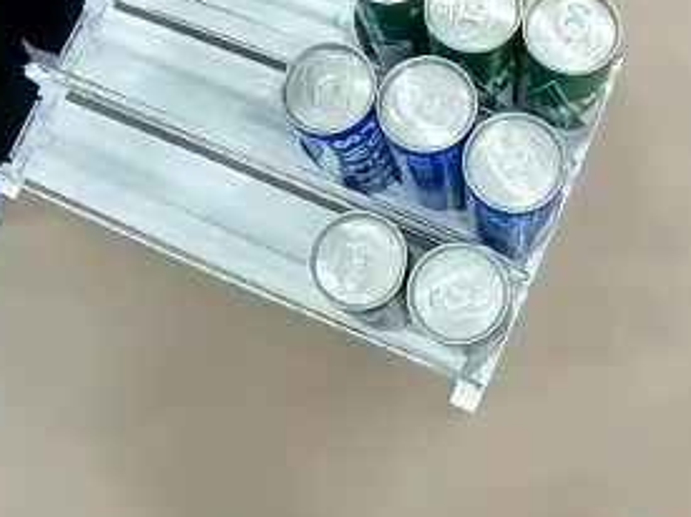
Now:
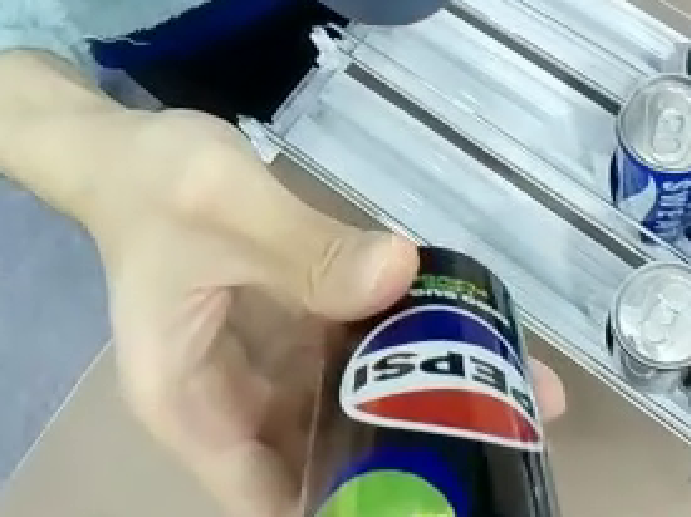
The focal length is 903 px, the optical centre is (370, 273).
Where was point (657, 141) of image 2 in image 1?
[316, 108]
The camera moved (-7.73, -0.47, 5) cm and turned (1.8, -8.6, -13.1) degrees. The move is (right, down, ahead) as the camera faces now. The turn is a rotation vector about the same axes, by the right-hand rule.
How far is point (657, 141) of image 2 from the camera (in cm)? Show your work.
Match in image 1: (316, 108)
Lens distortion: too large to triangulate
Estimated depth ≈ 41.5 cm
